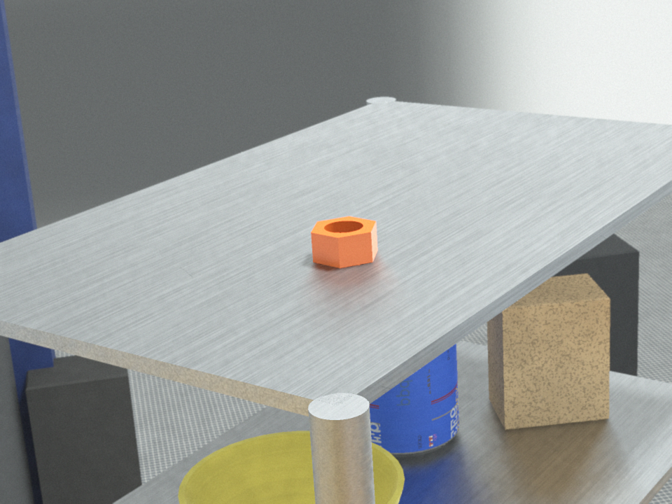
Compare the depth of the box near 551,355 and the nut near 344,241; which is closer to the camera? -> the nut
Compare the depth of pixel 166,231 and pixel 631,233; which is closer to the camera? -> pixel 166,231
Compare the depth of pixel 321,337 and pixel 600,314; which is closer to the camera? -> pixel 321,337
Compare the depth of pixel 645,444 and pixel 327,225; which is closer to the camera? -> pixel 327,225
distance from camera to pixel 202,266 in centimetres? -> 54.1 centimetres
